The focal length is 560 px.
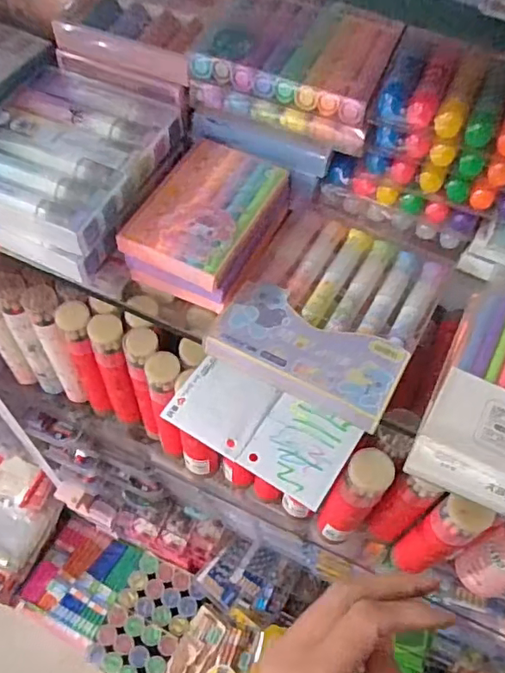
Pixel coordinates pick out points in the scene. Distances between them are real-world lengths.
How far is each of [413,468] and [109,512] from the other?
86.4 centimetres

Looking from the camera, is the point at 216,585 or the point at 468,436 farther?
the point at 216,585

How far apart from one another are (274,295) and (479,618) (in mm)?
516

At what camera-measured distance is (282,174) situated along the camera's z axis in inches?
17.12

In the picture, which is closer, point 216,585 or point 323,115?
point 323,115

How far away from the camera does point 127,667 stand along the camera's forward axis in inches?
40.43

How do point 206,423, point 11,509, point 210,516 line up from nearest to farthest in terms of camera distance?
point 206,423 < point 210,516 < point 11,509

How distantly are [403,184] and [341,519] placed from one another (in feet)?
1.041

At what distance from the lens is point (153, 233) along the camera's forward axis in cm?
39.7

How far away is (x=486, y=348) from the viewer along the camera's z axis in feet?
1.237

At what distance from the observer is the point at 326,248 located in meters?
0.436

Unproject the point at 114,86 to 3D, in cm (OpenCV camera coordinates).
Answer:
(-10.1, -18.0, 44.5)

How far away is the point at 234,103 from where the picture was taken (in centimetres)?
41.8

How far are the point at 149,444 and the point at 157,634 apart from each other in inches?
20.48

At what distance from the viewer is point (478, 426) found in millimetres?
340

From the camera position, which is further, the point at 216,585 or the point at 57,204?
the point at 216,585

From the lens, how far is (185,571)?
112.9cm

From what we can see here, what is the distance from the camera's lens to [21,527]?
1084mm

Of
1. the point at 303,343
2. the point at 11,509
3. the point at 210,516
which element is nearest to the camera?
the point at 303,343

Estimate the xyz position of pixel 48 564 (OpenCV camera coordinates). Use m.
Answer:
(-0.431, 0.484, 1.138)

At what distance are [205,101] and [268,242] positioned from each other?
10.6 cm

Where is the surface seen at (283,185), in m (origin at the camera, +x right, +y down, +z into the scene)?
(0.023, -0.109, 0.437)

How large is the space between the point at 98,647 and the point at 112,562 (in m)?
0.175
